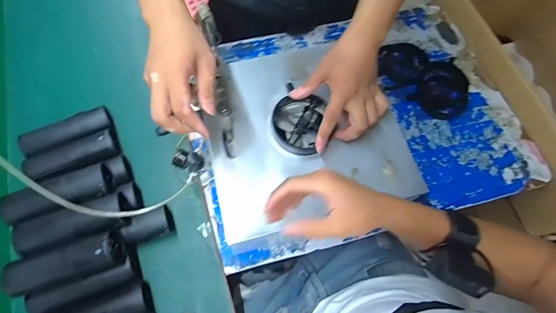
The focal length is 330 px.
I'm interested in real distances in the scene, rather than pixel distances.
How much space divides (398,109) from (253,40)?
1.239 feet

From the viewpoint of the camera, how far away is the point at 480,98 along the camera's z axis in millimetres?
749

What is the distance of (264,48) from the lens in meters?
0.779

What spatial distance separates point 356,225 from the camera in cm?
37.5

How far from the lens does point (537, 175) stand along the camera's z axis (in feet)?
2.241

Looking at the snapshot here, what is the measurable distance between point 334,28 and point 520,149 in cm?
48.5

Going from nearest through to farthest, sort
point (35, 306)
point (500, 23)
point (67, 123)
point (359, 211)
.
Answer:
1. point (359, 211)
2. point (35, 306)
3. point (67, 123)
4. point (500, 23)

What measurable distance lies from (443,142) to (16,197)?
0.803 m

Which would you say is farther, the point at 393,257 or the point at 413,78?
the point at 413,78

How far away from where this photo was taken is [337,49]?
48.1 centimetres

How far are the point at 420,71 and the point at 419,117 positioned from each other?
0.114 meters

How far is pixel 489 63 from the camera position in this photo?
2.516 feet

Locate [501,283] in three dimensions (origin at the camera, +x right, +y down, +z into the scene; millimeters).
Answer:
(268, 151, 416)

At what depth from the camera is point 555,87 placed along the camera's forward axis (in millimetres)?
1204

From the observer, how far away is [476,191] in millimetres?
669

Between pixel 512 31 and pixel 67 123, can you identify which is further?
pixel 512 31

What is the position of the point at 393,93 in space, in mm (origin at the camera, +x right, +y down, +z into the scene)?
(259, -144, 746)

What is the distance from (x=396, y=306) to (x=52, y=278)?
0.499 meters

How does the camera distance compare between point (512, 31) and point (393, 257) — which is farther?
point (512, 31)

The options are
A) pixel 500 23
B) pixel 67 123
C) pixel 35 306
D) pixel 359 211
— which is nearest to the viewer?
pixel 359 211

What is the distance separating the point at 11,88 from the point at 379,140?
0.808 m

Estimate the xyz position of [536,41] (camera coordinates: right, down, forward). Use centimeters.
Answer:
(79.3, -35.8, 103.4)

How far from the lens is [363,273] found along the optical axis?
1.921 feet
